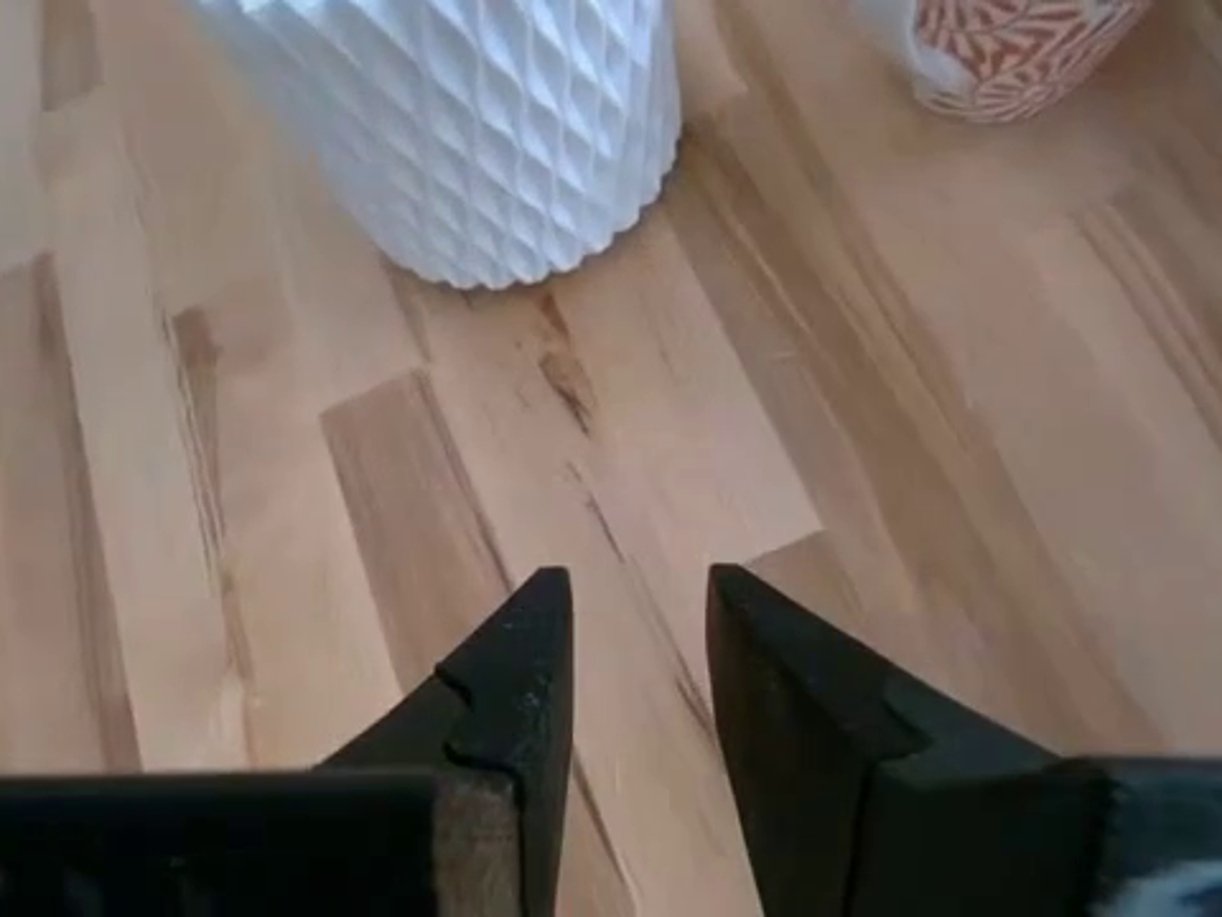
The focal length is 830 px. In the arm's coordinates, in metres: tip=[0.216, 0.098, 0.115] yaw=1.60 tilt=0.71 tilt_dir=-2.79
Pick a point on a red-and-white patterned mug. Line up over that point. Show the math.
Red-and-white patterned mug: pixel (996, 54)
Where the gripper would land: (730, 664)
Error right in the image ≈ 0.086 m
Error up in the image ≈ 0.163 m
Image right, in the arm's axes = (cos(yaw), sin(yaw)) = (cos(1.60), sin(1.60)) = (-0.029, 1.000)
Image up, in the arm's axes = (-sin(yaw), cos(yaw)) = (-1.000, -0.029)
Move = error right · image right + error up · image up = 0.086 · (-0.029, 1.000) + 0.163 · (-1.000, -0.029) = (-0.165, 0.081) m
Goal = tip + move = (0.216, 0.098) + (-0.165, 0.081) = (0.051, 0.179) m
Distance to move = √((-0.165)² + 0.081²) = 0.184 m
Lined up before the move (within 0.02 m)? 0.184 ≥ 0.02, so no
